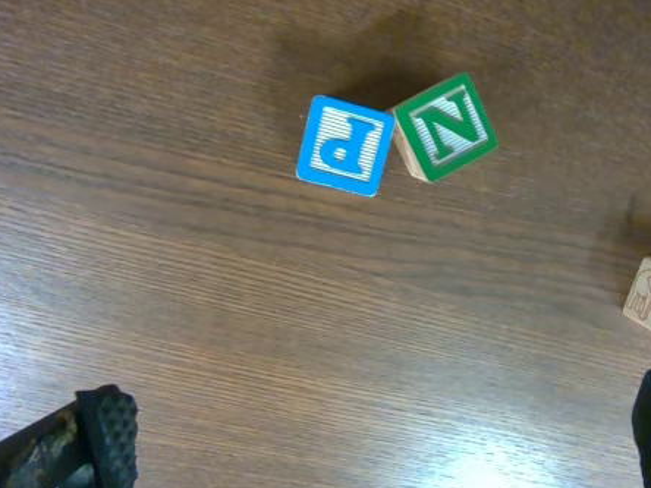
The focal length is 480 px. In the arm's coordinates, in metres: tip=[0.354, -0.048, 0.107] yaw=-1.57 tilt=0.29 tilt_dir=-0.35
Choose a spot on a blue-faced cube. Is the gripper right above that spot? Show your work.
Blue-faced cube: pixel (348, 132)
Where the gripper would land: (340, 270)
Error right in the image: about 0.002 m
Error up in the image: about 0.057 m
Image right, in the arm's axes = (cos(yaw), sin(yaw)) = (cos(-1.57), sin(-1.57)) = (0.001, -1.000)
Image up, in the arm's axes = (-sin(yaw), cos(yaw)) = (1.000, 0.001)
Move = error right * image right + error up * image up = 0.002 * (0.001, -1.000) + 0.057 * (1.000, 0.001) = (0.057, -0.002) m
New position = tip + move = (0.354, -0.048) + (0.057, -0.002) = (0.411, -0.050) m
Distance to move = sqrt(0.057^2 + (-0.002)^2) = 0.057 m
Lined up (within 0.02 m)? 0.057 >= 0.02, so no
